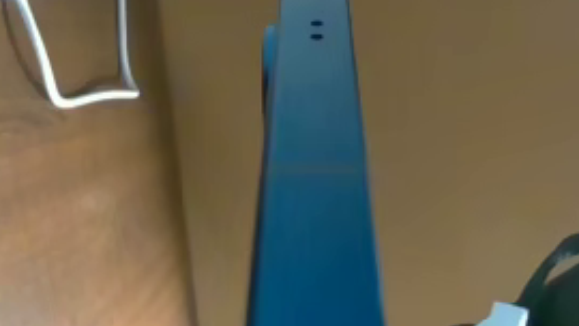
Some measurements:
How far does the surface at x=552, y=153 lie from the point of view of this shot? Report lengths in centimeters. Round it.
The camera is 91 centimeters from the surface at x=552, y=153.
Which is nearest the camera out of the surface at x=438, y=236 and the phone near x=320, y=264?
the phone near x=320, y=264
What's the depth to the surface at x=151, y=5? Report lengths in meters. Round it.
The depth is 0.93 meters.
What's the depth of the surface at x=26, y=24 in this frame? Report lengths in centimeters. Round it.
I'd say 57 centimeters.
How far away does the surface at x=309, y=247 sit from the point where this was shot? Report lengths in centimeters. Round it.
I'd estimate 9 centimeters.
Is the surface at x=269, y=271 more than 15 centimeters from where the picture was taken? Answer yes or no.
No
